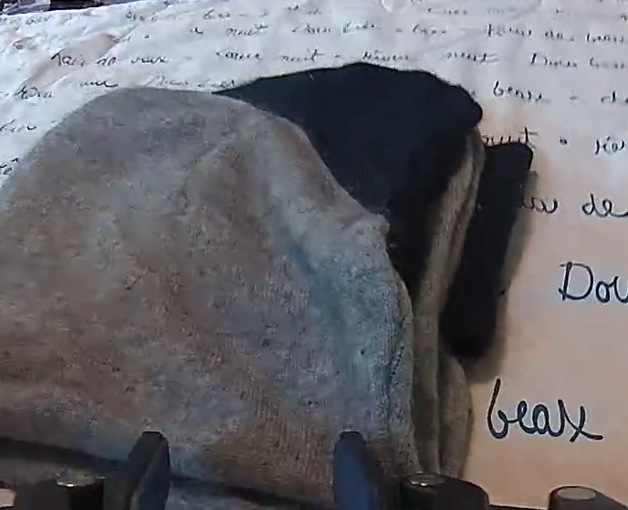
camera-to-point 553,187 distance: 31.4 cm
point 439,414 observed depth: 19.1 cm
camera proximity point 127,249 vs point 230,50: Point 127,249
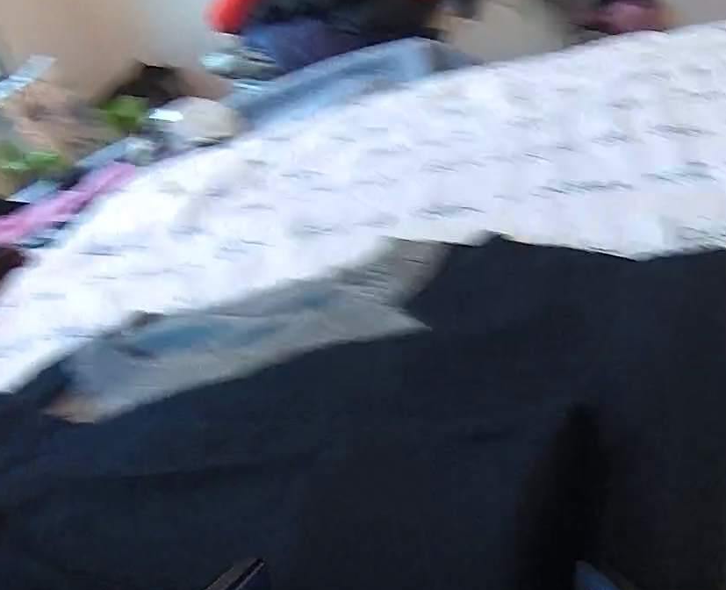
camera-to-point 89,10 distance: 268.1 cm
point 379,383 observed depth: 23.0 cm
camera proximity point 519,449 vs point 70,54: Point 519,449
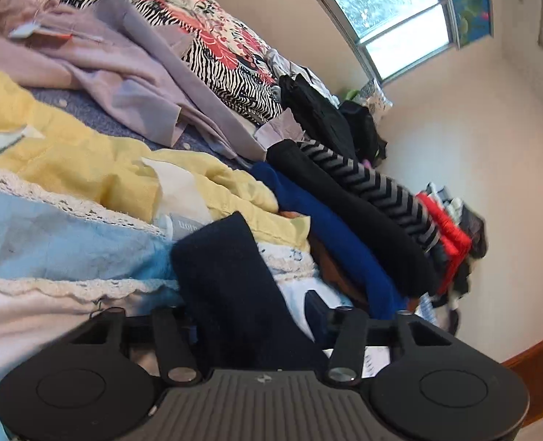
camera-to-point 247,131 distance: 34.1 cm
point 443,227 observed depth: 156.1 cm
camera proximity point 418,226 vs point 441,317: Point 418,226
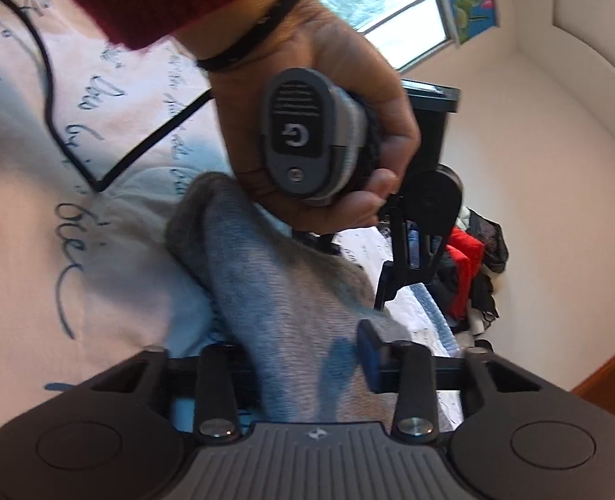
camera-to-point 535,27 distance: 202.2 cm
point 494,213 observed depth: 234.9 cm
